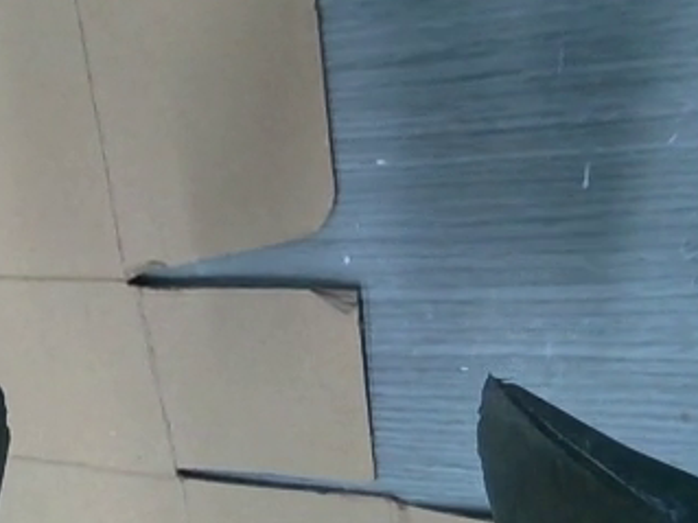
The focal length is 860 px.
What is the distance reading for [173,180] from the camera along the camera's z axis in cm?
21.0

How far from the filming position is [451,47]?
0.600ft

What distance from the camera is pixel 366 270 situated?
0.204 meters

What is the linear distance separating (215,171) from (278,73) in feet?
0.095

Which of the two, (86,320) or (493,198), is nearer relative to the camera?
(493,198)

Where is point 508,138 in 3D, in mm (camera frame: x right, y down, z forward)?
(33, -25, 186)

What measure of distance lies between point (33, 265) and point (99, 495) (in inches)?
2.89

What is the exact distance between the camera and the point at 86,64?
0.680 feet

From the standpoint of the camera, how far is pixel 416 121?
19.0 cm

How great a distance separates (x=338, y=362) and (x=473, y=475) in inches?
1.70

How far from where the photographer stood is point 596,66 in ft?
0.580

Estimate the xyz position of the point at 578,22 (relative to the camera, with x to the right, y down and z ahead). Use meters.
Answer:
(0.044, -0.046, 0.175)

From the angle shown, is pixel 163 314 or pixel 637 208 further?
pixel 163 314

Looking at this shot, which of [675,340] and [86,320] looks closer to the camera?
[675,340]

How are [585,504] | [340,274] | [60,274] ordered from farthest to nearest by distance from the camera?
[60,274]
[340,274]
[585,504]

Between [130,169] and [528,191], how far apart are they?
0.096 m

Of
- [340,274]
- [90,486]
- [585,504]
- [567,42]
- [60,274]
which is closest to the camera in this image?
[585,504]

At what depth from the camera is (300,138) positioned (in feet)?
0.649

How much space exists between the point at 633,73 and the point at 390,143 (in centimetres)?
5.0

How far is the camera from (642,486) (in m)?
0.097

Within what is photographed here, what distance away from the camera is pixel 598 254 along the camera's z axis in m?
0.188

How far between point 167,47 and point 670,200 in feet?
0.376

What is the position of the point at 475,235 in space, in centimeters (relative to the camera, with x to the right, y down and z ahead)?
(2.7, -0.6, 19.4)
